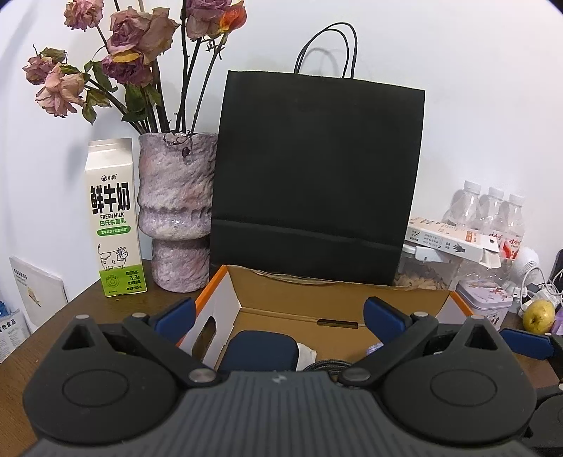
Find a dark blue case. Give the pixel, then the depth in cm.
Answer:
(260, 347), 24.3 cm

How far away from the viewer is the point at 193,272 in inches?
14.98

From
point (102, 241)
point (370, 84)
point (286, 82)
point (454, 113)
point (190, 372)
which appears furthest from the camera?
point (454, 113)

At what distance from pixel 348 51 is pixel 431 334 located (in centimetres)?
42.4

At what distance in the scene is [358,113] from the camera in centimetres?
27.4

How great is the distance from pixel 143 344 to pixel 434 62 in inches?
20.20

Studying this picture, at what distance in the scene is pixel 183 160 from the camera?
310 mm

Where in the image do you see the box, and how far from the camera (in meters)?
(337,299), 0.334 meters

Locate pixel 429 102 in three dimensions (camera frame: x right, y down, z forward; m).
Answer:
(0.249, -0.220, 0.345)

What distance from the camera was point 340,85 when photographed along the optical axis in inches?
10.62

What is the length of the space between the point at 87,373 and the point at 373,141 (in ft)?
1.037

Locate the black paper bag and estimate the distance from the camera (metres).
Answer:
(316, 168), 0.303 metres

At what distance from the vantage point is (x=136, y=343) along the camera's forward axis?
7.5 cm

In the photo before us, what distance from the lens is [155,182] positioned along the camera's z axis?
31.3cm

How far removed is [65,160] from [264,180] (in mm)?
533

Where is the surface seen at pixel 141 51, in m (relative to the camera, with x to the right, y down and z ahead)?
(-0.147, -0.194, 0.199)

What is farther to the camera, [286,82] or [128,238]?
[128,238]

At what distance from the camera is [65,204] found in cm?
49.4

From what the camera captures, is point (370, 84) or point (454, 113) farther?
point (454, 113)

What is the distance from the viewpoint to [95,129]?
42.7 centimetres
